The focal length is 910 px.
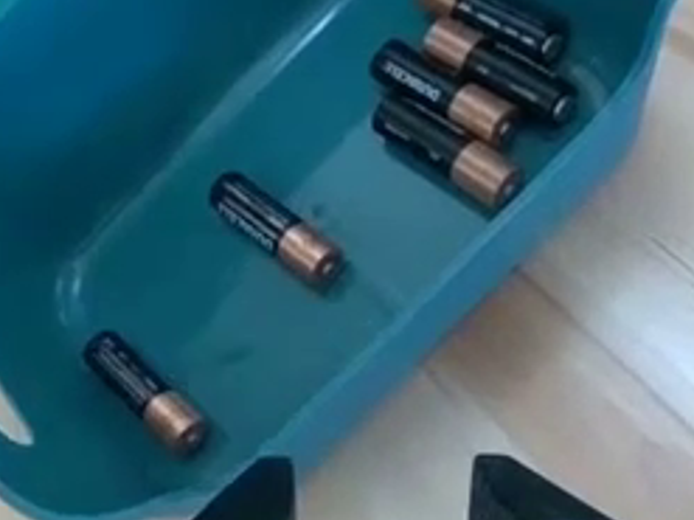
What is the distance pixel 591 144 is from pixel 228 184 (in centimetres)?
11.6

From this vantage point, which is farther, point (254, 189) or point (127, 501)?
point (254, 189)

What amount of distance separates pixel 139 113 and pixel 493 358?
137mm

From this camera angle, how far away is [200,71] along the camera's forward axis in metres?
0.301

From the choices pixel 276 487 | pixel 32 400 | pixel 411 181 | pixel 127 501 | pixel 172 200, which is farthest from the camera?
pixel 172 200

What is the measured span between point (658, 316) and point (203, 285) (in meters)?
0.135

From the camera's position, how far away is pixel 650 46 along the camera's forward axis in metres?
0.204

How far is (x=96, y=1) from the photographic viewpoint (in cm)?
26.7

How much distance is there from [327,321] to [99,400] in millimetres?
76

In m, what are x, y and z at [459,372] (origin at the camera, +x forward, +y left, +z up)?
(0.255, -0.031, -0.032)

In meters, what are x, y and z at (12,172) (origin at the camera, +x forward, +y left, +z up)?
(0.277, 0.103, 0.026)

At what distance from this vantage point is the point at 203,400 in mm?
272

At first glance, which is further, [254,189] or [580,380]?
[254,189]

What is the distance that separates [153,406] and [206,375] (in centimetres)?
2.0

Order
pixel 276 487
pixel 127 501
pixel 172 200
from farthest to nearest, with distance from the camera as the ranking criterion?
pixel 172 200 → pixel 127 501 → pixel 276 487

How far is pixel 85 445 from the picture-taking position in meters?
0.248

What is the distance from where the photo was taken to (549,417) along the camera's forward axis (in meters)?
0.241

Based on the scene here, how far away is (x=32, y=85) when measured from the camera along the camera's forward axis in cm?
26.7

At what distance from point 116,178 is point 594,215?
15.1 centimetres

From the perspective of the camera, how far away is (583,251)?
25.7 cm

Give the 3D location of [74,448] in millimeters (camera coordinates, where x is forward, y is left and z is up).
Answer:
(240, 74, -51)

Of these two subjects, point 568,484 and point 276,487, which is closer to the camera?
point 276,487

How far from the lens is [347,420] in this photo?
0.759 feet
